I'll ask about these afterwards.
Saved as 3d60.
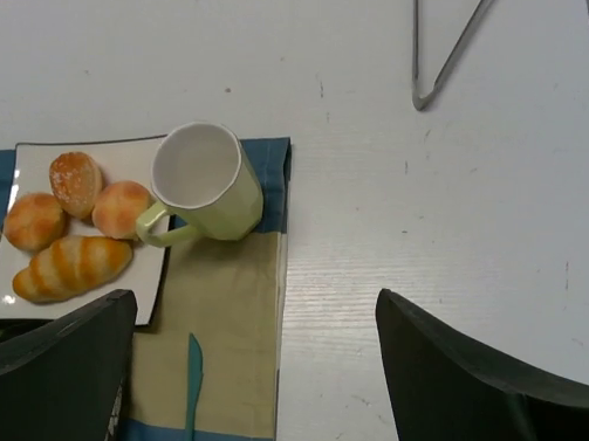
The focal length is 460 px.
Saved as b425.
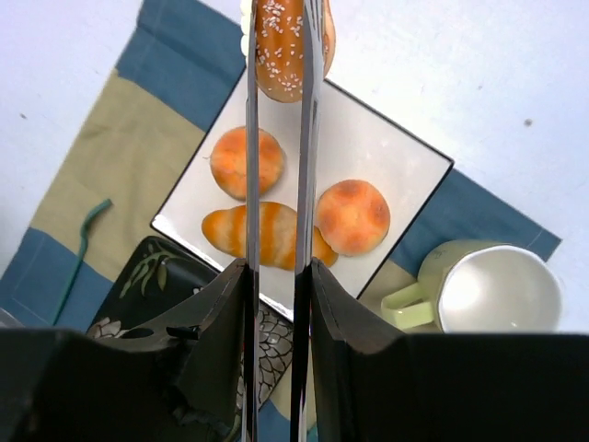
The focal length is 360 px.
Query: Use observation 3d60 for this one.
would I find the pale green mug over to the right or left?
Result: Left
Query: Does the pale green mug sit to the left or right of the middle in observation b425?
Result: Right
